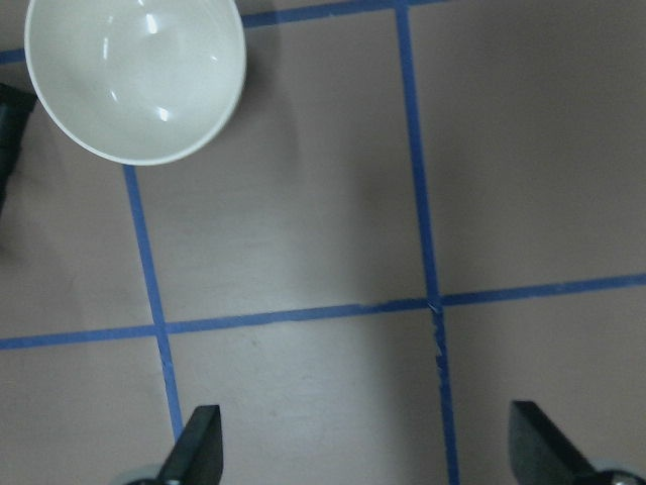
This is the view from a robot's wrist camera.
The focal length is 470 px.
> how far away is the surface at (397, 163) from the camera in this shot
Roughly 39.7 centimeters.
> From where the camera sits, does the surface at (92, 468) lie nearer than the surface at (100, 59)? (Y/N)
N.
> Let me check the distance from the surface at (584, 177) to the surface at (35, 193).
Roughly 47.3 centimeters.
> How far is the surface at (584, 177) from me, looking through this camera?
Somewhere near 39.2 centimeters.
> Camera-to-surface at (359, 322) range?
The depth is 42.3 centimeters.
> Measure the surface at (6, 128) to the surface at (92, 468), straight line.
I get 32.6 centimeters.
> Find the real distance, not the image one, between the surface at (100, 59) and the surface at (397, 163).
25.6 centimeters
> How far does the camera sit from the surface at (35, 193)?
The depth is 41.6 centimeters.
